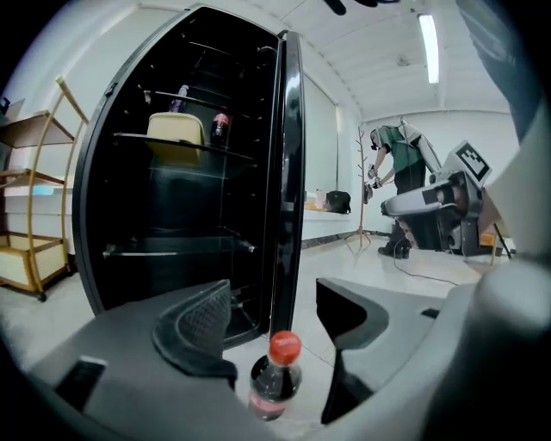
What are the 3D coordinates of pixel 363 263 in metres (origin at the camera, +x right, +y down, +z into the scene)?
(0.740, 0.379, 0.924)

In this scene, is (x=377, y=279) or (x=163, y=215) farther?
(x=377, y=279)

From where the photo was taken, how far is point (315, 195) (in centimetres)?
154.8

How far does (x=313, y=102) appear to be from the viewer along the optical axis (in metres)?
1.553

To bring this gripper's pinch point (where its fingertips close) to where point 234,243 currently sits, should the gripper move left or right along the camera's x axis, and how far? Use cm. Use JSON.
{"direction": "left", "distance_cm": 10.7}

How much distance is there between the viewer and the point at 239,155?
25.3 cm

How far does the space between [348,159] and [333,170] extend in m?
0.368

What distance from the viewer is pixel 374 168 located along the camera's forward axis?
1343 millimetres

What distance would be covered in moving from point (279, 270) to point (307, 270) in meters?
0.669

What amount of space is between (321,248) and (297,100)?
1.330 meters

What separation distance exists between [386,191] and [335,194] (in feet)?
5.486

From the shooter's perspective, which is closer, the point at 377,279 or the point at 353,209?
the point at 377,279

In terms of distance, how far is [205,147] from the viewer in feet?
0.697

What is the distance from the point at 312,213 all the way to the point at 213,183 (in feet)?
3.286

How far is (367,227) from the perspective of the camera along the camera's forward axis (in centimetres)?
255.4

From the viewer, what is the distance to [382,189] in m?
2.341

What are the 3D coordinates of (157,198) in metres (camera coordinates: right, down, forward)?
(-0.402, -0.068, 0.353)

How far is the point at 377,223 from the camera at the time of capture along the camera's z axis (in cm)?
242.3

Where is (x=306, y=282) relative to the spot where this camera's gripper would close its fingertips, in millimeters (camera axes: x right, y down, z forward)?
(172, 313, 582)

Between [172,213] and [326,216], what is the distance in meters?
1.436

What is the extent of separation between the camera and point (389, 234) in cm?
225.3

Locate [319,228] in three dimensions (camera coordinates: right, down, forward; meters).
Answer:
(0.498, 0.113, 1.383)

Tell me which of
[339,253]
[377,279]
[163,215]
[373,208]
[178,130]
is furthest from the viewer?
[373,208]

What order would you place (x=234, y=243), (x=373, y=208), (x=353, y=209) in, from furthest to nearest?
(x=373, y=208) > (x=353, y=209) > (x=234, y=243)

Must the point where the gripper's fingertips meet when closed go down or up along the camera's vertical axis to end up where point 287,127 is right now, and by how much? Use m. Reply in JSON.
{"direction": "up", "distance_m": 0.242}

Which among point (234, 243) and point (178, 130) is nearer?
point (178, 130)

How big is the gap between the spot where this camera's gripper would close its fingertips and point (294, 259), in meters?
0.144
